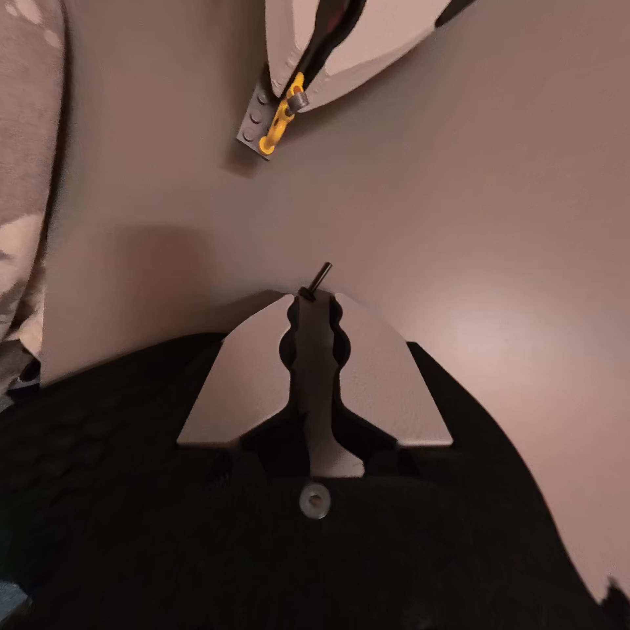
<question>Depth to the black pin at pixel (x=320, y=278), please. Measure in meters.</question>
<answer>It's 0.148 meters away.</answer>
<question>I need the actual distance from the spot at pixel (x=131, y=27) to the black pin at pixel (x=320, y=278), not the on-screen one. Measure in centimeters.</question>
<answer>I get 18.0 centimeters.</answer>
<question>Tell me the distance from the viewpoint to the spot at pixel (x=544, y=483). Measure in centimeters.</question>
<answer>Its depth is about 14.9 centimeters.</answer>
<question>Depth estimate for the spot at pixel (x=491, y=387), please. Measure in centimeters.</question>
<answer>Maybe 14.8 centimeters.</answer>
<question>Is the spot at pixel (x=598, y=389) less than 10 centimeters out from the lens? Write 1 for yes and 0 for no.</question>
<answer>0</answer>
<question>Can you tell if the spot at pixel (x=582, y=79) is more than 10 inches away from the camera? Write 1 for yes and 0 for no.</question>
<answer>0</answer>
